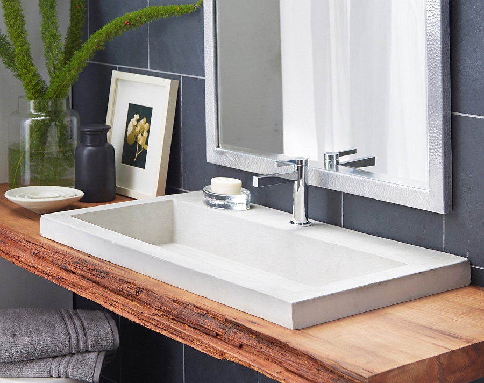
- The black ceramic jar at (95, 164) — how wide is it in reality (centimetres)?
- Around 10.4 centimetres
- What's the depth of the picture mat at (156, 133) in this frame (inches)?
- Around 114.0 inches
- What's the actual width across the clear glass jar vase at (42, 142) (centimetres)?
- Around 18.0 centimetres
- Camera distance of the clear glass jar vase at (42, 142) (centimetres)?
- Around 295.0 centimetres
